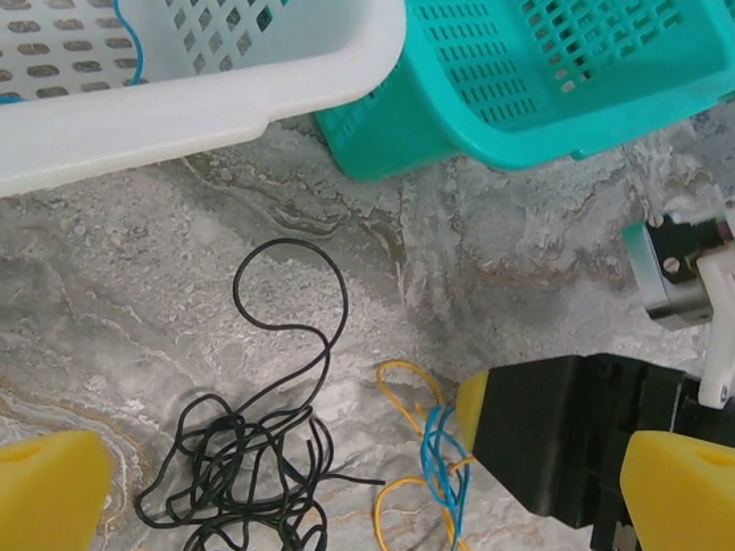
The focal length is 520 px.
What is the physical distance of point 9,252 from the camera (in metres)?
0.178

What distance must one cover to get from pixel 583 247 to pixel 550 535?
180 millimetres

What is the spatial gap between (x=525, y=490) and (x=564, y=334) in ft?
0.474

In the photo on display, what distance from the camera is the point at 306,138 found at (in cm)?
25.7

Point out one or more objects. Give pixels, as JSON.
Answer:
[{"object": "yellow cable", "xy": [390, 394]}, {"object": "black cable", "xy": [236, 477]}, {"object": "blue cable", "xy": [436, 470]}]

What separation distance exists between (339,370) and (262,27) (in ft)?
0.466

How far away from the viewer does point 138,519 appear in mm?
178

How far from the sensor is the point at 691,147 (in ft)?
1.563

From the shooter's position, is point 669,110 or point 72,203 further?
point 669,110

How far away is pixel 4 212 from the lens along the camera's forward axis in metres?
0.181

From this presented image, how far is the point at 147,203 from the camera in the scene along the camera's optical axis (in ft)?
0.683

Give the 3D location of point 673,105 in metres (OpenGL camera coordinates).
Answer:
(0.142, 0.079, -0.240)

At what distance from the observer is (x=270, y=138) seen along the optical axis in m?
0.247

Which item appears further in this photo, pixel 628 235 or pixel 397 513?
pixel 397 513

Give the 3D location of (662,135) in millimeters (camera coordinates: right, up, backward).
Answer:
(258, 122, -454)

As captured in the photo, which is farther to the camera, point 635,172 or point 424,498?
point 635,172

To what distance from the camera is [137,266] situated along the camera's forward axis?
0.655 feet

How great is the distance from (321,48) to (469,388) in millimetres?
150
